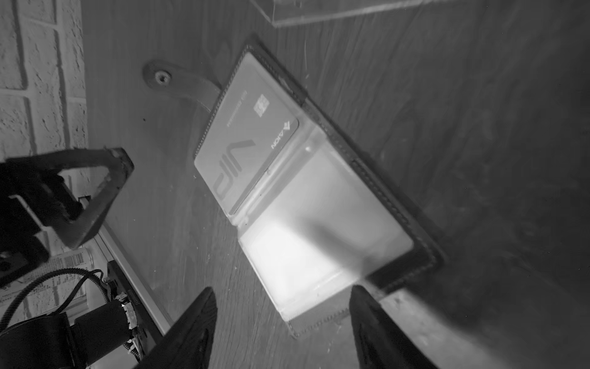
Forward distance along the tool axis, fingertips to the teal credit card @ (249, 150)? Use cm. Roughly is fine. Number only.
7
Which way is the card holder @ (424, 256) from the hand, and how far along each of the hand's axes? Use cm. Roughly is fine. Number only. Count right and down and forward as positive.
(6, -2, 1)
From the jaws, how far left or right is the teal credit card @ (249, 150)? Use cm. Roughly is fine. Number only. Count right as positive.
-2
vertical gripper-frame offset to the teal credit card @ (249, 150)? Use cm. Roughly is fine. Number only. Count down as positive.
-4
